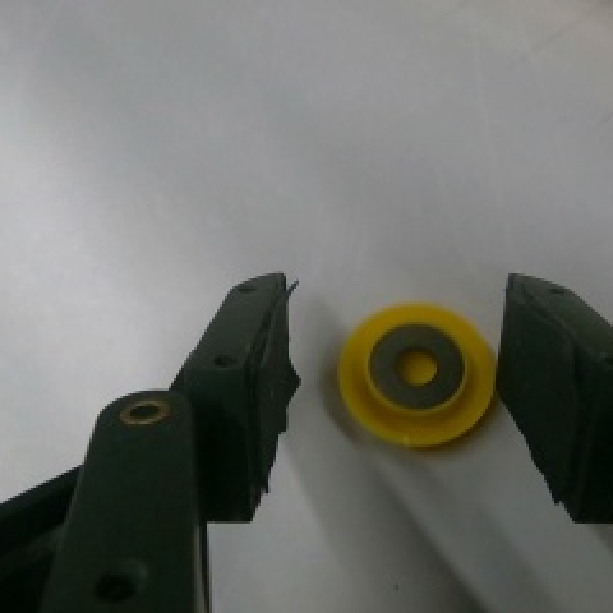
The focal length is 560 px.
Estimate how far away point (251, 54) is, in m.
0.168
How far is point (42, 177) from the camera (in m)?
0.151
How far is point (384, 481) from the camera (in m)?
0.104
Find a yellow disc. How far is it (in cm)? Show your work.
Location: (430, 425)
Endpoints: (338, 375), (494, 375)
Apparent span = 494 - 338 = 156 px
Real span ≈ 3.0 cm
Distance = focal length * real span / apparent span = 560 * 3.0 / 156 = 10.8 cm
